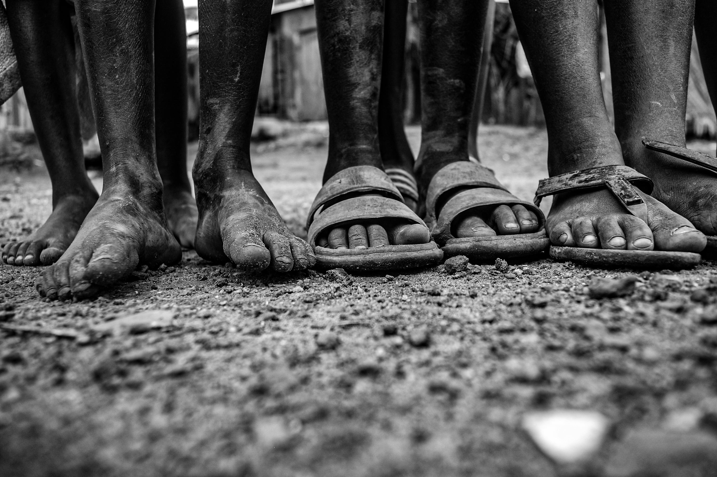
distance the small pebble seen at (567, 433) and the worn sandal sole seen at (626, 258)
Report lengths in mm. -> Measured point to point, the small pebble seen at (567, 433) and the worn sandal sole seen at (626, 258) are 179 millimeters apart.
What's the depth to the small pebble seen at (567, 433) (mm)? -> From the viewpoint of this photo, the small pebble seen at (567, 433) is 218 millimeters away.
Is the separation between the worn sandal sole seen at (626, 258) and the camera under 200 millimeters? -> No
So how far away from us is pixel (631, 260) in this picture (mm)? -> The camera depth at pixel (631, 260) is 365 millimeters.
